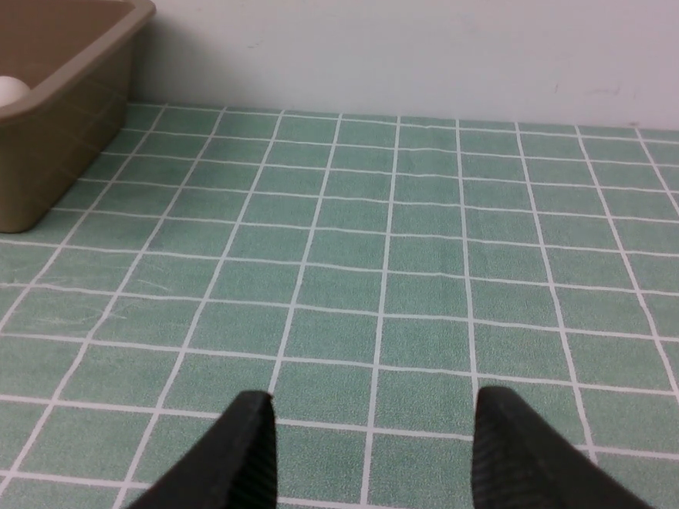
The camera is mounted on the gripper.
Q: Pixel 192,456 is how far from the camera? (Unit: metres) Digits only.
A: 0.092
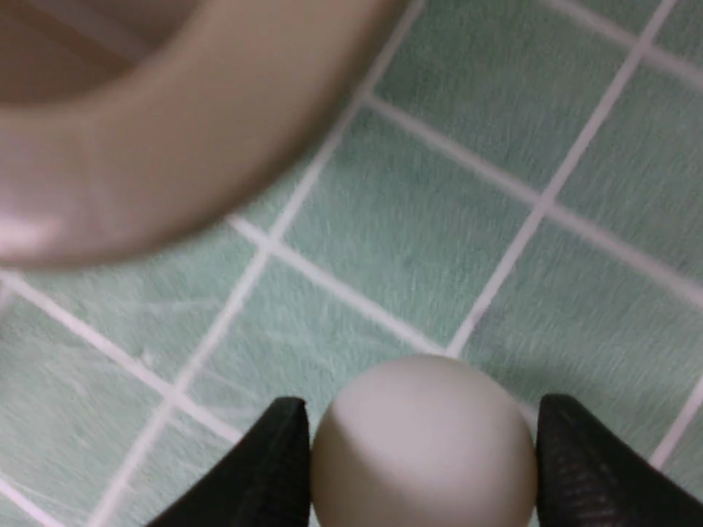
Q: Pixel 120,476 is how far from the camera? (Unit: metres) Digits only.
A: 0.146
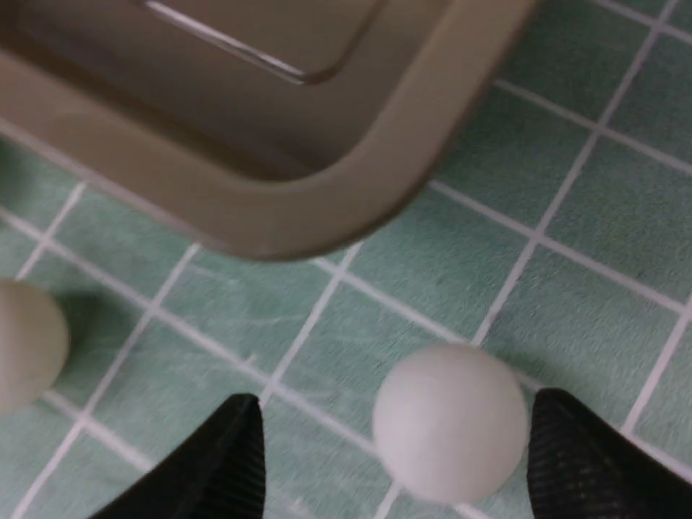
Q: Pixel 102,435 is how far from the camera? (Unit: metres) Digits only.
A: 0.211
